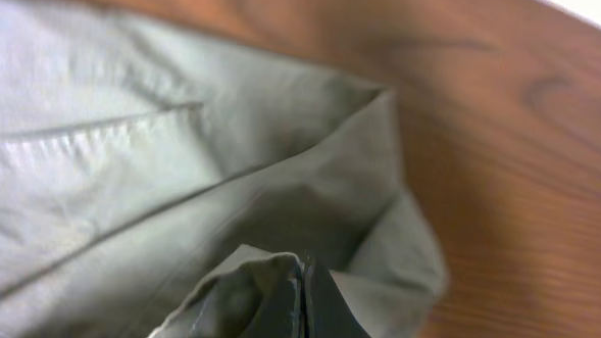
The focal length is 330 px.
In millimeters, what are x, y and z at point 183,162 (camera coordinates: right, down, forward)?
(-69, -4, 195)

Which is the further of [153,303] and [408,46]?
[408,46]

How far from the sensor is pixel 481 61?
0.258 metres

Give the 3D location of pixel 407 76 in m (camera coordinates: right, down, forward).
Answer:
(0.078, -0.068, 0.239)

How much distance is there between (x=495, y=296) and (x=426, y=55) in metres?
0.183

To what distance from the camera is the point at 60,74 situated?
0.183 m

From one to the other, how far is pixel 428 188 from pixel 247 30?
0.164 m

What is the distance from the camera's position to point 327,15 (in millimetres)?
228

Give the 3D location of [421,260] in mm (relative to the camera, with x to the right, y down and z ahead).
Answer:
(72, 55, 198)

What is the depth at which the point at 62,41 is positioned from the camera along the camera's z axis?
7.25 inches

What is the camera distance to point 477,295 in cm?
23.6

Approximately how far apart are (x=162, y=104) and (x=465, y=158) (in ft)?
0.697

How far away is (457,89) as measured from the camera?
0.818 feet

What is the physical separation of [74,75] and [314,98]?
5.59 inches

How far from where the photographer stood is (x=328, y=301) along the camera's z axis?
6.7 centimetres

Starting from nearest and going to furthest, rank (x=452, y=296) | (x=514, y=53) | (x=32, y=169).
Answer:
1. (x=32, y=169)
2. (x=452, y=296)
3. (x=514, y=53)

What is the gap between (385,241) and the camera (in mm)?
205

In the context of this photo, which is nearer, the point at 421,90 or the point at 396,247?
the point at 396,247

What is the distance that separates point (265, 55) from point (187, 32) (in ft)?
0.165

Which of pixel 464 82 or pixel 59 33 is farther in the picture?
pixel 464 82

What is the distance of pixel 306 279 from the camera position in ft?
0.259

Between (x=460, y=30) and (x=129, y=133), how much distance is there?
250mm

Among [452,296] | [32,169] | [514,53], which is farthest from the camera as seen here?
[514,53]
